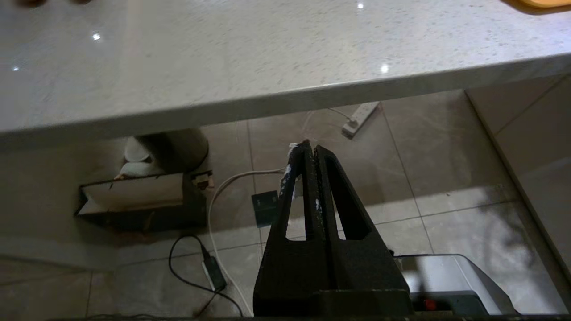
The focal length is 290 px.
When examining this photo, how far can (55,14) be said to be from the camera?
0.342m

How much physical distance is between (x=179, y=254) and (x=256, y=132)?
0.568 meters

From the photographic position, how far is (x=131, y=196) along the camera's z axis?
871mm

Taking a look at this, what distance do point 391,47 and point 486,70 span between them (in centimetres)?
10.3

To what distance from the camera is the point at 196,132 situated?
44.58 inches

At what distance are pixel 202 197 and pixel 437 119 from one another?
1037 millimetres

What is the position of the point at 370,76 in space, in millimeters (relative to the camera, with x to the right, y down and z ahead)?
(85, -88, 296)

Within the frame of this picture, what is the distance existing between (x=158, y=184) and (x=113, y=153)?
12.80 inches

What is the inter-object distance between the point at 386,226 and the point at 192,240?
710mm

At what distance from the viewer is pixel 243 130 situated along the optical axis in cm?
125.7

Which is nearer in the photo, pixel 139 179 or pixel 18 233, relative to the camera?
pixel 18 233

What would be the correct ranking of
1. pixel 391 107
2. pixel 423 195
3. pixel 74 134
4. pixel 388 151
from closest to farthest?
1. pixel 74 134
2. pixel 423 195
3. pixel 388 151
4. pixel 391 107

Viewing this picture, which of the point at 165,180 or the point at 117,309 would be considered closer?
the point at 165,180

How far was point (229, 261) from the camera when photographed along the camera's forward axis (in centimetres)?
101.9

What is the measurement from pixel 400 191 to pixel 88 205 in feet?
3.504

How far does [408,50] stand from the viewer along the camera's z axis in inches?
12.25

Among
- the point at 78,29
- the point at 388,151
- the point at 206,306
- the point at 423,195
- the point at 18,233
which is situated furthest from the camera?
the point at 388,151

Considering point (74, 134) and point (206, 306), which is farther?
point (206, 306)

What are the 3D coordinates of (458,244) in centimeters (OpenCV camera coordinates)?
(61.6, 29.2, 103.9)

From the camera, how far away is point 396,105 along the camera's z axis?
1301mm

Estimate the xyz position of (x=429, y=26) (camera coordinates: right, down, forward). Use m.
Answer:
(0.161, -0.154, 0.326)

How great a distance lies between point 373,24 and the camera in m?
0.329

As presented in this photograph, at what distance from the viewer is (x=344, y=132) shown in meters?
1.238
